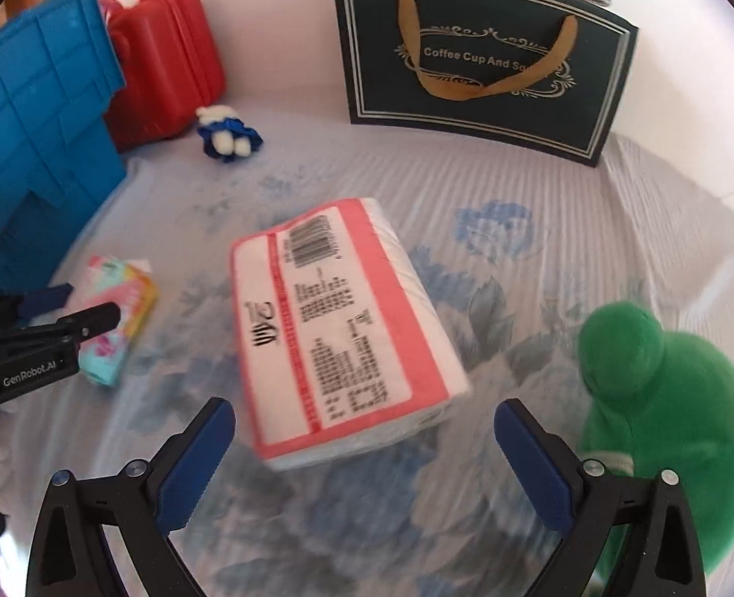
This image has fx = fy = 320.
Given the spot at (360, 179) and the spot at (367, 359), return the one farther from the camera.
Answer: The spot at (360, 179) lies farther out.
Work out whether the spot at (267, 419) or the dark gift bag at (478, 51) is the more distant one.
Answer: The dark gift bag at (478, 51).
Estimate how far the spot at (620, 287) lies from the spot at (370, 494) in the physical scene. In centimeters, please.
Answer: That's roughly 20.6 centimeters.
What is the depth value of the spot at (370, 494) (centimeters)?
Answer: Roughly 12.3 centimeters.
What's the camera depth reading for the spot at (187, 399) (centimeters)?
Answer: Estimated at 15.2 centimeters.
